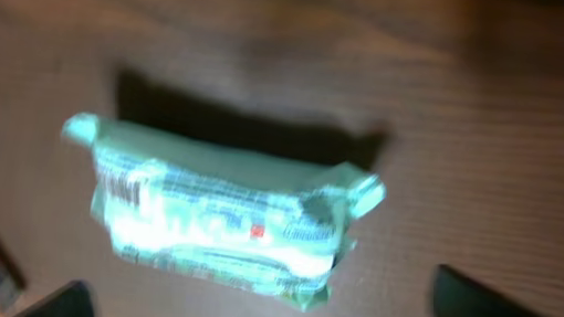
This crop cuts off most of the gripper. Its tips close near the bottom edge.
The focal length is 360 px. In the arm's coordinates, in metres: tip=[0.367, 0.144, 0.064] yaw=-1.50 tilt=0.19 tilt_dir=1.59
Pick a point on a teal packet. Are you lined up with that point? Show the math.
Teal packet: pixel (230, 215)
Spot straight below the gripper: (276, 219)
Error right in the picture ≈ -0.017 m
Error up in the picture ≈ -0.001 m
Picture right, in the arm's axes = (cos(yaw), sin(yaw)) = (cos(-1.50), sin(-1.50)) = (0.071, -0.997)
Picture up, in the arm's axes = (-sin(yaw), cos(yaw)) = (0.997, 0.071)
Move = error right * picture right + error up * picture up = -0.017 * (0.071, -0.997) + (-0.001) * (0.997, 0.071) = (-0.002, 0.017) m
Goal = tip + move = (0.367, 0.144) + (-0.002, 0.017) = (0.365, 0.161) m
Length of the move = sqrt((-0.002)^2 + 0.017^2) = 0.017 m
Lined up (within 0.02 m)? 0.017 < 0.02, so yes
